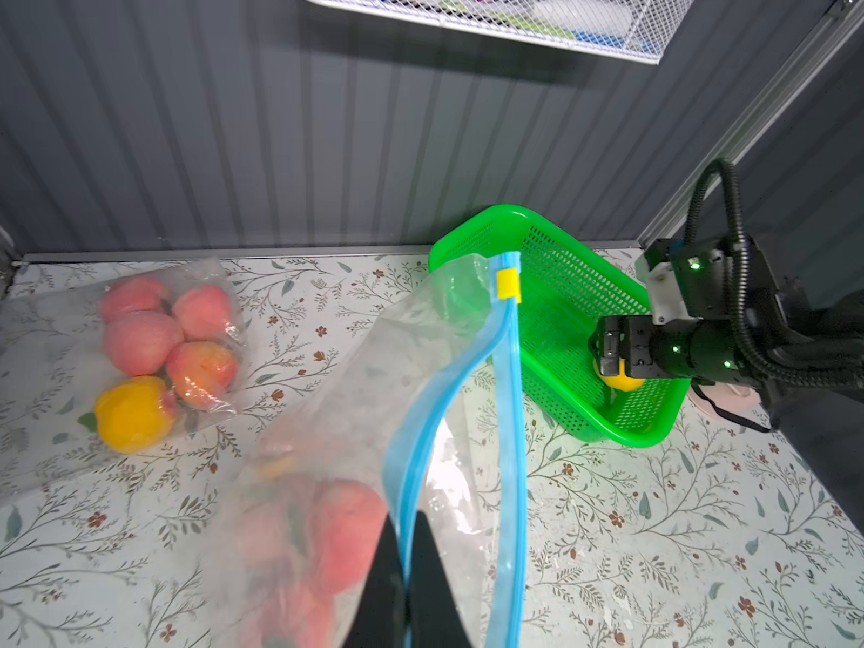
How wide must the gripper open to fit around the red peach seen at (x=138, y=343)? approximately 69 mm
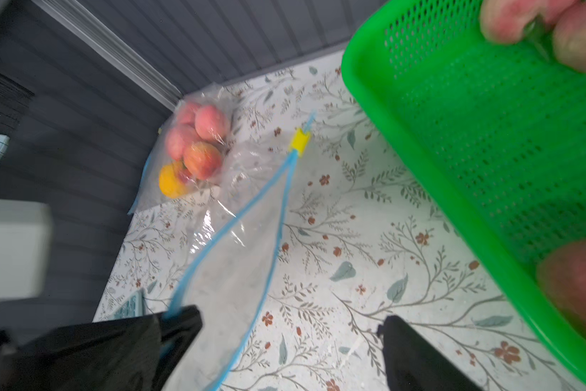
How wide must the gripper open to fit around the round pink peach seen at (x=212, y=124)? approximately 67 mm
